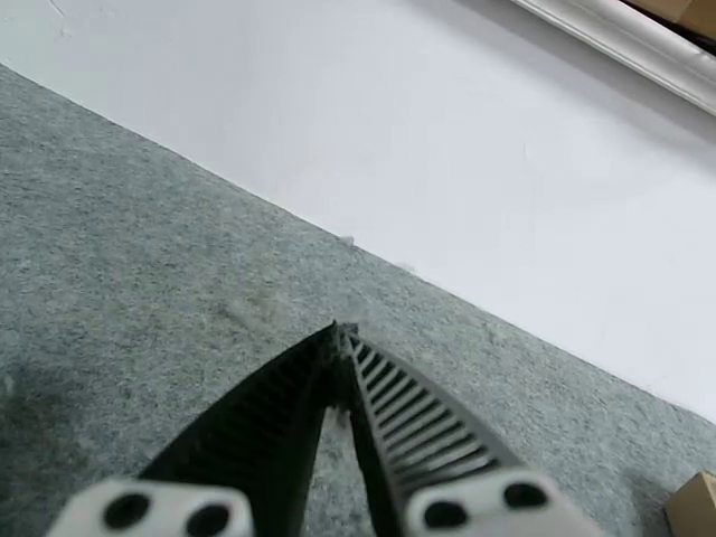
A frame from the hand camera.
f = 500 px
Please compare the spot at pixel (x=555, y=336) and the spot at pixel (x=537, y=382) and say which is nearer to the camera.

The spot at pixel (x=537, y=382), by the look of it.

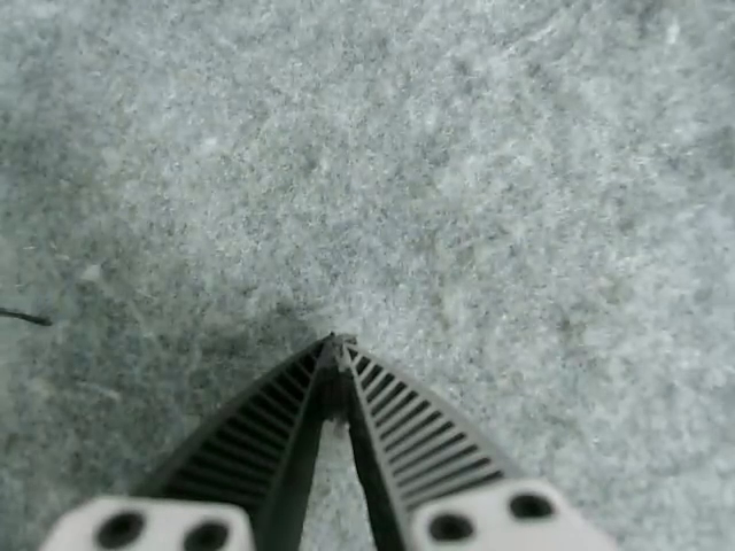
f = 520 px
Please compare the spot at pixel (x=218, y=478) and the spot at pixel (x=395, y=53) and say which is nearer to the camera.

The spot at pixel (x=218, y=478), by the look of it.

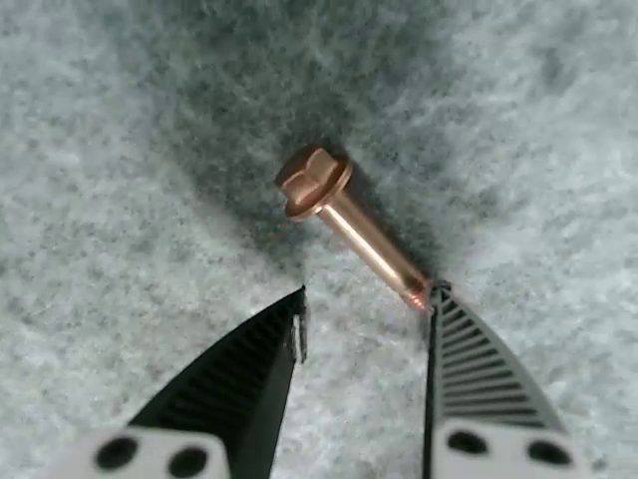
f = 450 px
Please compare the spot at pixel (x=615, y=47) and the spot at pixel (x=630, y=302) and say which is nearer to the camera.

The spot at pixel (x=615, y=47), by the look of it.

